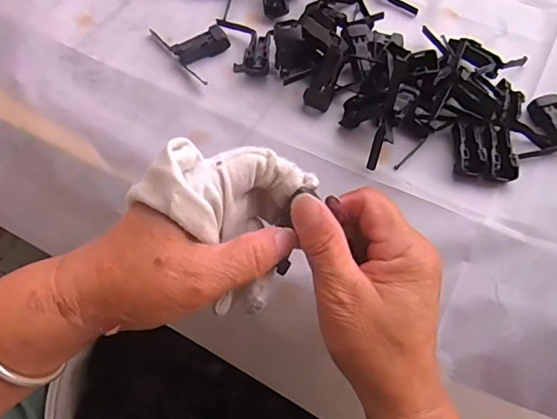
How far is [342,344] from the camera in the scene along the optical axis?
0.222m

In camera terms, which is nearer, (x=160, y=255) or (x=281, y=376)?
(x=160, y=255)

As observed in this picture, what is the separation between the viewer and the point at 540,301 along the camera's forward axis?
0.289m

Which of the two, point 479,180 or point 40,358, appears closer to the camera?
point 40,358

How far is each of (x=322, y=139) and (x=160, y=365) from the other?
29.8 centimetres

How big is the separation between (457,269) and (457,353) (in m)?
0.056

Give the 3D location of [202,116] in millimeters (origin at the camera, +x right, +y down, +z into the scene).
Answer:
(-61, -74, 372)

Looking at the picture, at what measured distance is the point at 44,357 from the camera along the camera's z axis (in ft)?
0.749

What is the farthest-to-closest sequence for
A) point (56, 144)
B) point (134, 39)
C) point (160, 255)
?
point (134, 39)
point (56, 144)
point (160, 255)

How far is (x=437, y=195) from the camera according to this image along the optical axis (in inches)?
13.38

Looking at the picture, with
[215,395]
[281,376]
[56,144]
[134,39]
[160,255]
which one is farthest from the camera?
[215,395]

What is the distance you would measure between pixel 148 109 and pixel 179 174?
0.598 feet

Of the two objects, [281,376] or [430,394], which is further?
[281,376]

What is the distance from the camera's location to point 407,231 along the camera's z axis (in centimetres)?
23.2

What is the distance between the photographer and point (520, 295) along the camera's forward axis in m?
0.294

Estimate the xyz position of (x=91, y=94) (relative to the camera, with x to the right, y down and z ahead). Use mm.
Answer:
(-152, -94, 380)

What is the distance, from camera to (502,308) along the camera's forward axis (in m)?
0.289

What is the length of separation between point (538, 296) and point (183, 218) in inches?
8.88

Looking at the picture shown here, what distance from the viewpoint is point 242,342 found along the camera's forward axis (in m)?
0.327

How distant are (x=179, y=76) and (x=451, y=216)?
244mm

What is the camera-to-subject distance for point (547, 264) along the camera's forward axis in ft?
0.999

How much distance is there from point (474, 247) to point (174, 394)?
0.334 metres

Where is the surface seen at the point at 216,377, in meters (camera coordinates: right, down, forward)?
(-0.064, 0.173, 0.482)
